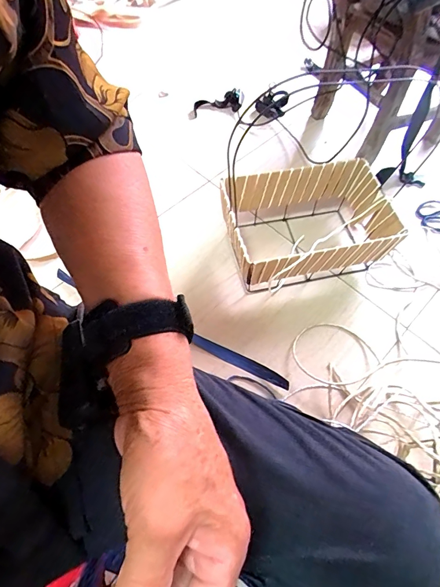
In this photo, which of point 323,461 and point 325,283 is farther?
point 325,283

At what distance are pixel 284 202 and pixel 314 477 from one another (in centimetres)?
71.3

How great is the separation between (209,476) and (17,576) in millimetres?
187

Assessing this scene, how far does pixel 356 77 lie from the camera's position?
2.973 feet

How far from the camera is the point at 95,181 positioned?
23.5 cm

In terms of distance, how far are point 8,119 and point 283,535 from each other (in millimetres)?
293

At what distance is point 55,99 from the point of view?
210 mm

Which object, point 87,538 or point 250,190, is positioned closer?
point 87,538

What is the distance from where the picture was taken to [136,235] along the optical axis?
0.237 m

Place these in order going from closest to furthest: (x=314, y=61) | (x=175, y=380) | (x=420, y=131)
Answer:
(x=175, y=380) → (x=420, y=131) → (x=314, y=61)

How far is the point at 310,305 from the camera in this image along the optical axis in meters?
0.818

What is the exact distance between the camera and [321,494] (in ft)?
0.769

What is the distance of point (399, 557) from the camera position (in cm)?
22.3

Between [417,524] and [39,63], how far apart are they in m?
0.342

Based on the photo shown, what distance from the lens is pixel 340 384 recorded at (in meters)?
0.711

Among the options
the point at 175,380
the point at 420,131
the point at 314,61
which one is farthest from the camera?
the point at 314,61

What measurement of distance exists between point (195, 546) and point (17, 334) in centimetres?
17.2

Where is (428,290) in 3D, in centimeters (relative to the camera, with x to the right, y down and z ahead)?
(45.4, -0.6, 81.9)

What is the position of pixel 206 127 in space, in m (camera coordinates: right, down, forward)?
(-0.040, -0.486, 1.096)

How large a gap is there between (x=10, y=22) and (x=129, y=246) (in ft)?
0.383

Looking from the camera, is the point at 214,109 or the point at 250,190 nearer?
the point at 250,190

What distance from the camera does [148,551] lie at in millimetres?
165

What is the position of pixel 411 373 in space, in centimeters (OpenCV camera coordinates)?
(35.8, 15.0, 70.2)
